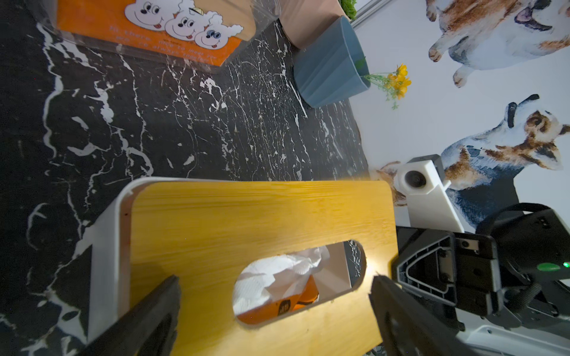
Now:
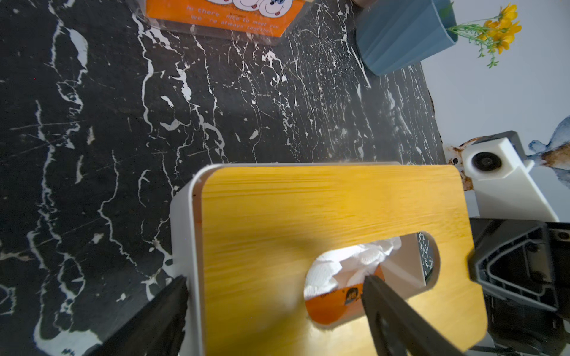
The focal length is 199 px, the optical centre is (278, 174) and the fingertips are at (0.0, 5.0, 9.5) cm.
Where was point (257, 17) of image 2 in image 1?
[194, 47]
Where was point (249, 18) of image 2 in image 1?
[185, 47]
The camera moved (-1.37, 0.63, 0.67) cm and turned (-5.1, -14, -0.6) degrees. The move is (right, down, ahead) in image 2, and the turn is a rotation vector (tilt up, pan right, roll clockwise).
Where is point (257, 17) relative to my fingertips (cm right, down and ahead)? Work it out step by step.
Same point in image 1: (194, 47)
Lens distortion: small, but non-square pixels can throw off triangulation
Depth ≈ 19.8 cm
Right of the camera ≈ -2.1 cm
Down from the camera ≈ -14.6 cm
From the fingertips = (right, down, depth) − fingertips = (-2.1, -14.6, 19.8) − (0.0, 5.0, 9.5) = (-2.1, -19.6, 10.3) cm
Between the fingers? no
